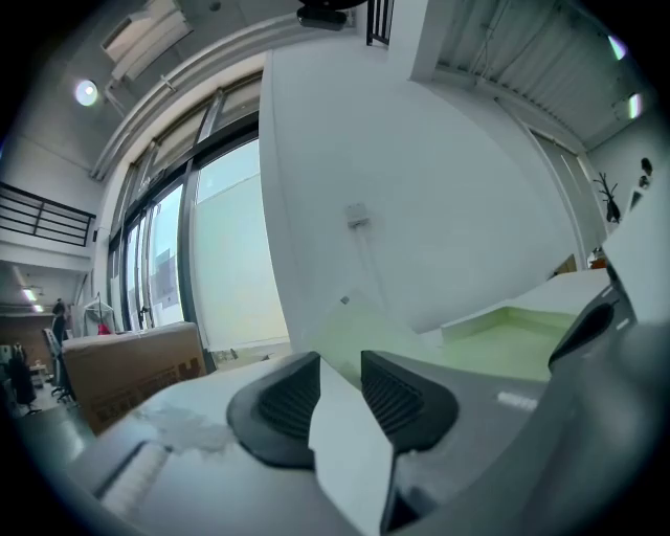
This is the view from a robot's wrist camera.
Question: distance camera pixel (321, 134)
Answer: 65.7 cm.

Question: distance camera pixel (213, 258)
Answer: 99.1 cm.

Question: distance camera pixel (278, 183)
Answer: 62.8 cm.

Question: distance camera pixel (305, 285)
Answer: 58.9 cm.

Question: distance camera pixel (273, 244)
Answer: 59.2 cm.

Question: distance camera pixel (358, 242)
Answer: 59.5 cm.

